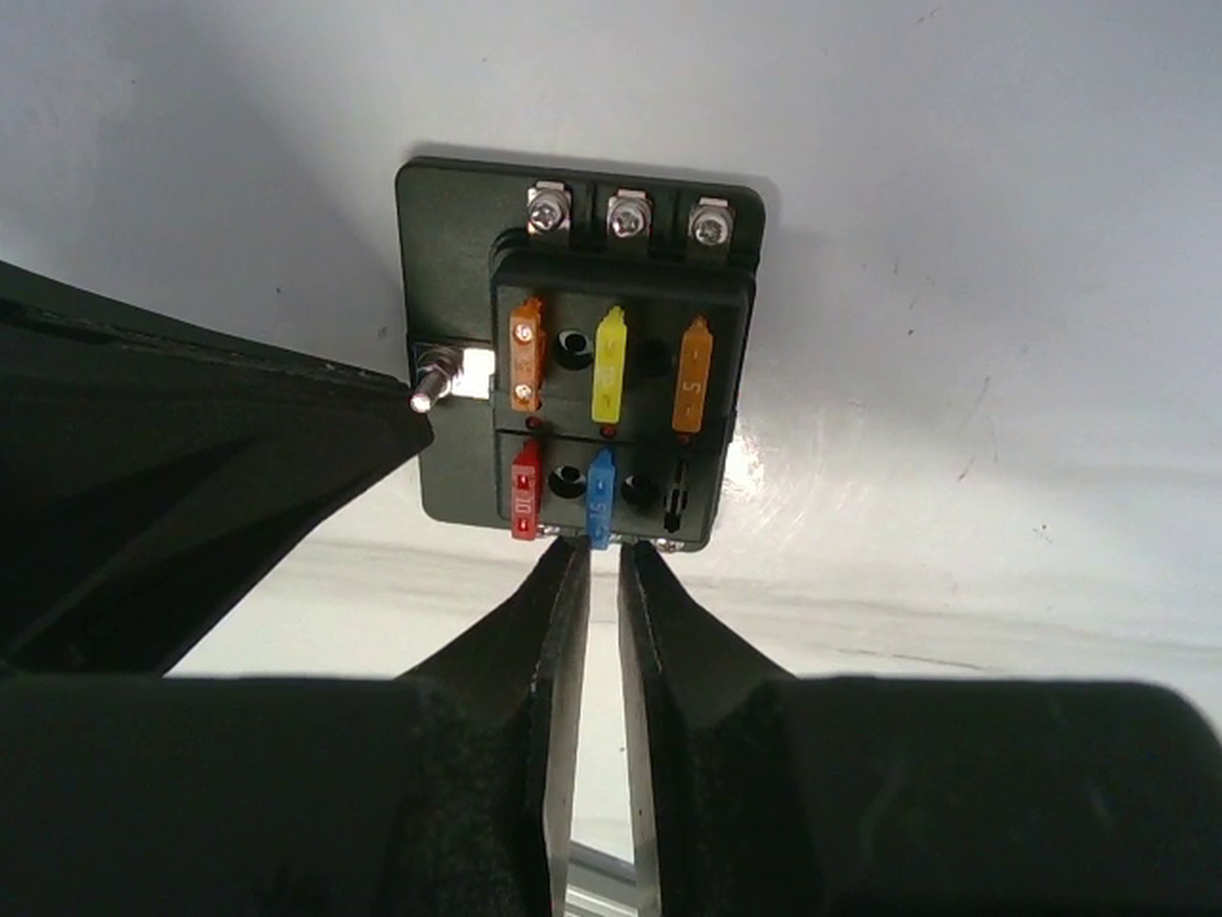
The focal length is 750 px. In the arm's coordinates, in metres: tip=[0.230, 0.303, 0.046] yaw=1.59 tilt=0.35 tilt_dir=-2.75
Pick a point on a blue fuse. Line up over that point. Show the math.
Blue fuse: pixel (600, 482)
Where the gripper would land: (591, 541)
Gap right in the picture ≈ 0.001 m
Gap up in the picture ≈ 0.015 m
Picture right, in the arm's axes = (cos(yaw), sin(yaw)) = (cos(1.59), sin(1.59)) = (-0.019, 1.000)
Picture up, in the arm's axes = (-sin(yaw), cos(yaw)) = (-1.000, -0.019)
Move = gap right × picture right + gap up × picture up = 0.001 × (-0.019, 1.000) + 0.015 × (-1.000, -0.019) = (-0.015, 0.001) m
New position = tip + move = (0.230, 0.303) + (-0.015, 0.001) = (0.215, 0.304) m
Length of the move = √((-0.015)² + 0.001²) = 0.015 m
Already lined up (within 0.02 m)? 0.015 < 0.02, so yes
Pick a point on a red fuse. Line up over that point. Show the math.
Red fuse: pixel (527, 467)
Where the gripper would land: (591, 541)
Gap right in the picture ≈ -0.013 m
Gap up in the picture ≈ 0.017 m
Picture right, in the arm's axes = (cos(yaw), sin(yaw)) = (cos(1.59), sin(1.59)) = (-0.019, 1.000)
Picture up, in the arm's axes = (-sin(yaw), cos(yaw)) = (-1.000, -0.019)
Move = gap right × picture right + gap up × picture up = -0.013 × (-0.019, 1.000) + 0.017 × (-1.000, -0.019) = (-0.017, -0.013) m
New position = tip + move = (0.230, 0.303) + (-0.017, -0.013) = (0.213, 0.290) m
Length of the move = √((-0.017)² + (-0.013)²) = 0.021 m
Already lined up (within 0.02 m)? 0.021 ≥ 0.02, so no
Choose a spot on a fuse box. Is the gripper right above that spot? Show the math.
Fuse box: pixel (583, 300)
Where the gripper would land: (591, 541)
Gap right in the picture ≈ -0.002 m
Gap up in the picture ≈ 0.048 m
Picture right, in the arm's axes = (cos(yaw), sin(yaw)) = (cos(1.59), sin(1.59)) = (-0.019, 1.000)
Picture up, in the arm's axes = (-sin(yaw), cos(yaw)) = (-1.000, -0.019)
Move = gap right × picture right + gap up × picture up = -0.002 × (-0.019, 1.000) + 0.048 × (-1.000, -0.019) = (-0.048, -0.003) m
New position = tip + move = (0.230, 0.303) + (-0.048, -0.003) = (0.182, 0.300) m
Length of the move = √((-0.048)² + (-0.003)²) = 0.048 m
Lined up (within 0.02 m)? 0.048 ≥ 0.02, so no
